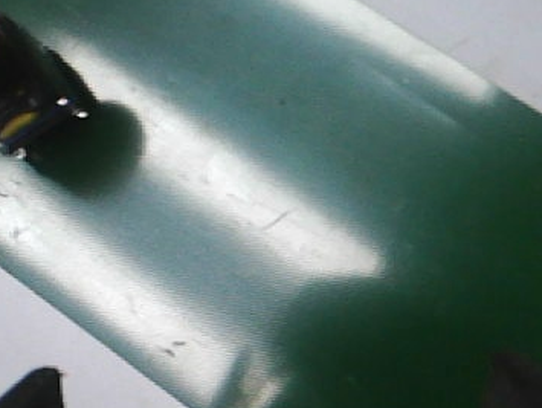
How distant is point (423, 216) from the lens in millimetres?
244

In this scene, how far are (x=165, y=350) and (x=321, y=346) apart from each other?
0.052 meters

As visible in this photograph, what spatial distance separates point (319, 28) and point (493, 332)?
0.375 feet

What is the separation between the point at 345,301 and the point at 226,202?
0.168 feet

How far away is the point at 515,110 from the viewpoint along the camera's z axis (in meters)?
0.243

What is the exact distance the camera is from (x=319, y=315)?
0.244 m

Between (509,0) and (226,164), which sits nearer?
(226,164)

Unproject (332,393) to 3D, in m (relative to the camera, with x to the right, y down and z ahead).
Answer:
(0.020, 0.061, 0.241)

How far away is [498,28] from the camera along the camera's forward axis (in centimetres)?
31.7

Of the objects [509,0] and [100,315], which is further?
[509,0]

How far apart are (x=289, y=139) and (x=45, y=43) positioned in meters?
0.093

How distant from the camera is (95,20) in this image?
0.264 m

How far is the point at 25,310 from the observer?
330mm

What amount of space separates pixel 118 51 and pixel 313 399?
13.5 centimetres

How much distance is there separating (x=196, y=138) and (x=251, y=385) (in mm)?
84

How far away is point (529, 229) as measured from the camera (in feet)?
0.785

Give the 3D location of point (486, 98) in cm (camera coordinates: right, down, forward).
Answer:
(7.0, -3.4, 24.5)

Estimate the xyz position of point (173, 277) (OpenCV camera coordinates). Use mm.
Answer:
(-33, 25, 251)

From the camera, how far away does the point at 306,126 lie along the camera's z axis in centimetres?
25.1

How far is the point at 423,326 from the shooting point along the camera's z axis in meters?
0.240
